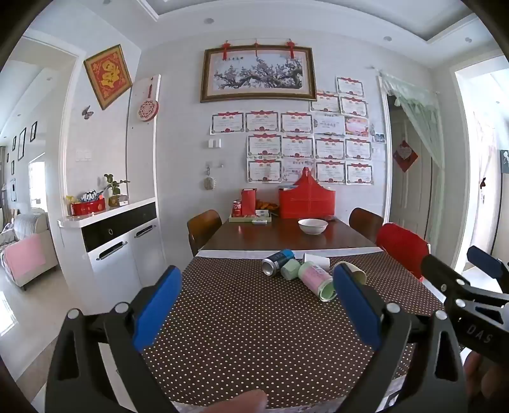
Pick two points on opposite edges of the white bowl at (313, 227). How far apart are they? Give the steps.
Actual size ≈ 14.9 cm
Edges: (299, 226), (326, 226)
Size in the image = 326 − 299 = 27 px
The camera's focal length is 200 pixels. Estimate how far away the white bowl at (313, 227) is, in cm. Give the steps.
Distance = focal length × actual size / size in the image = 200 × 14.9 / 27 = 110.4 cm
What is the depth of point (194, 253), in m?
1.094
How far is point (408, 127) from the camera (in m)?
1.774
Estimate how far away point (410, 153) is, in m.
1.844
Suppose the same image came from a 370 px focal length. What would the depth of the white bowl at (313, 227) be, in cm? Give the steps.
Distance = focal length × actual size / size in the image = 370 × 14.9 / 27 = 204.2 cm
